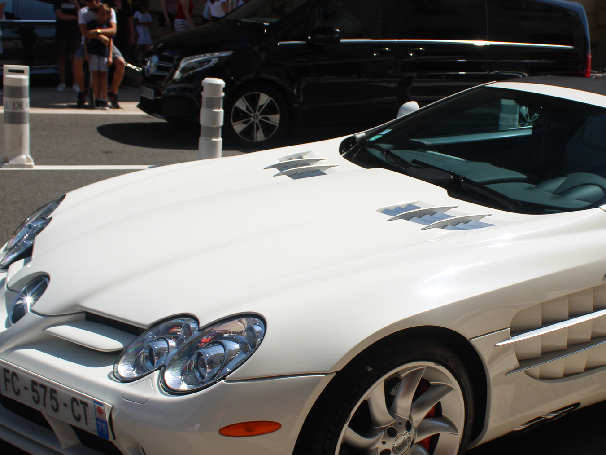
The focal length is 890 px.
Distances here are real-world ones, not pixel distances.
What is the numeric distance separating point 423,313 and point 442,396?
0.33 m

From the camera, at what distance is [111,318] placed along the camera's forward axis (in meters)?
2.80

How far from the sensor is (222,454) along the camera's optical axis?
8.29 feet

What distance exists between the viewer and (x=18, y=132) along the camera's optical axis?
8.16 meters

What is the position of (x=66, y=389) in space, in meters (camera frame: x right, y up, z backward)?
(-0.68, -0.47, -2.68)

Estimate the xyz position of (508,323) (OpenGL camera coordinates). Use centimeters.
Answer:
(70, -33, -295)

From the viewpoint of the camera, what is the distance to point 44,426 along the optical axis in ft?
9.46

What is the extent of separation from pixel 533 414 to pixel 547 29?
873 cm

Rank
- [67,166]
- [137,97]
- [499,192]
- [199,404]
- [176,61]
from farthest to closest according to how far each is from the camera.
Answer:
[137,97], [176,61], [67,166], [499,192], [199,404]

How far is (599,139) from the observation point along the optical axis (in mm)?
3744

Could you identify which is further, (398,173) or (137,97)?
(137,97)

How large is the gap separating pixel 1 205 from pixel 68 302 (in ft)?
13.6

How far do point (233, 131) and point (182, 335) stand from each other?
7.61m

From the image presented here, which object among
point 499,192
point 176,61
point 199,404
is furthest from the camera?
point 176,61

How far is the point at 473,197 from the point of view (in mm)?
3524

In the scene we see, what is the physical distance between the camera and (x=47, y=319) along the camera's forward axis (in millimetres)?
2909

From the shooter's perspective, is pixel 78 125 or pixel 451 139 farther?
pixel 78 125

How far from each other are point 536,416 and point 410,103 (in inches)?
81.0

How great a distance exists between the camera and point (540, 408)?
3149mm

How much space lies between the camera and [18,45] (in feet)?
46.6

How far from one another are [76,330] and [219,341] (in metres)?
0.52

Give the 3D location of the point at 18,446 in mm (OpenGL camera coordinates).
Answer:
(-879, -681, -2865)

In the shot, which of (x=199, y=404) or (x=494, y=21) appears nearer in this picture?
(x=199, y=404)
